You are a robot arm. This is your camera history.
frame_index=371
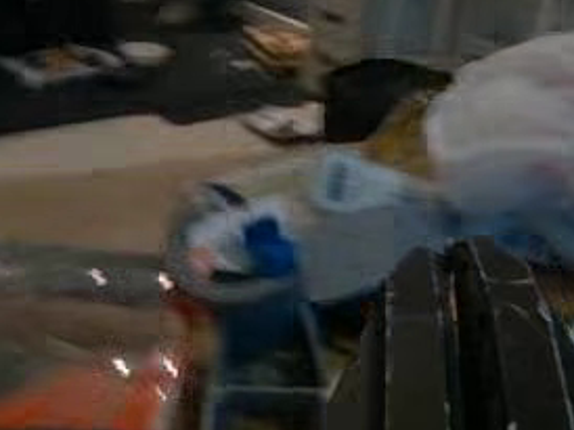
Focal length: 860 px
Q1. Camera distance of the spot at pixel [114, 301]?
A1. 15.5 in

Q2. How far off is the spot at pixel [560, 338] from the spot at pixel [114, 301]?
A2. 12.9 in

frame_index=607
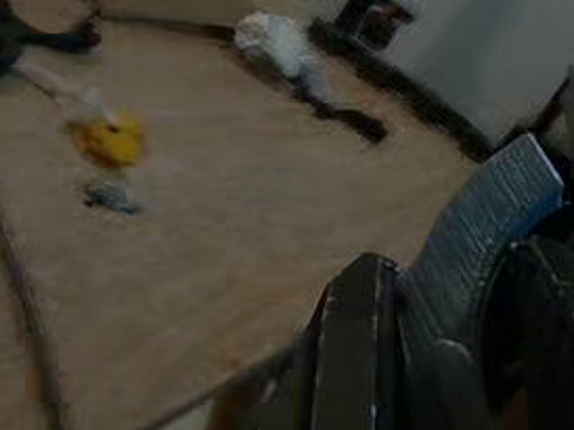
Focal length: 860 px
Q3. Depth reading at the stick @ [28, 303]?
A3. 11.8 in

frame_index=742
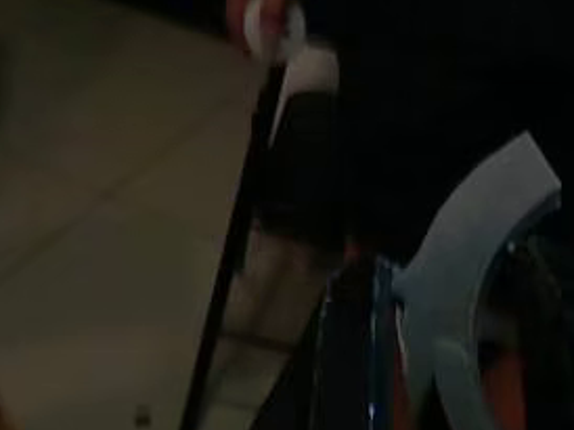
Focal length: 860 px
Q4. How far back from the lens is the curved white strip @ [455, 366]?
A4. 3.8 in

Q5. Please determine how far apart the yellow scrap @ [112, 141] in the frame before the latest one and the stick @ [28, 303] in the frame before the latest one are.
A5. 5.0 in

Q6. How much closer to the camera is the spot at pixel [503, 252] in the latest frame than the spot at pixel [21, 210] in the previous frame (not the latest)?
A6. 9.4 in

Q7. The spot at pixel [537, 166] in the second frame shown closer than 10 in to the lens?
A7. yes

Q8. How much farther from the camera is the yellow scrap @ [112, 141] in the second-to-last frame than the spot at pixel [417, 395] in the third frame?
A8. 12.2 in

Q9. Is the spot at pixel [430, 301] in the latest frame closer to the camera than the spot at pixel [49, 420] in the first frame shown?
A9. yes

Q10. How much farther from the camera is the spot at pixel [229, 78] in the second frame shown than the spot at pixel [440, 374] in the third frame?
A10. 19.9 in

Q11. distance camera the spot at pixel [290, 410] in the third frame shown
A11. 3.2 in

